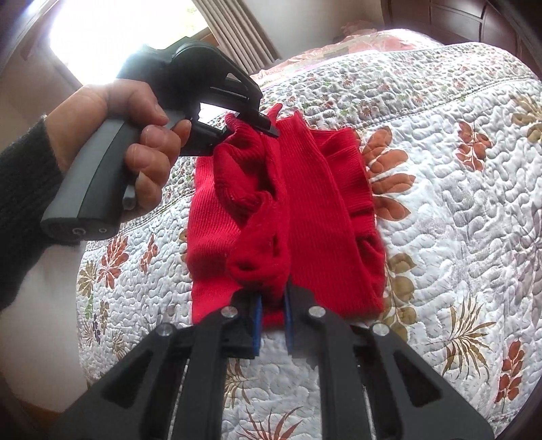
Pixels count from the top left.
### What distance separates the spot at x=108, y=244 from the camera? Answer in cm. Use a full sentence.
The spot at x=108, y=244 is at a depth of 47.8 cm.

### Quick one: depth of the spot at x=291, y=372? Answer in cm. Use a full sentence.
From the viewpoint of this photo, the spot at x=291, y=372 is 17.3 cm away.

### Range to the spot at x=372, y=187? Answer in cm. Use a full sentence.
The spot at x=372, y=187 lies at roughly 22.4 cm from the camera.

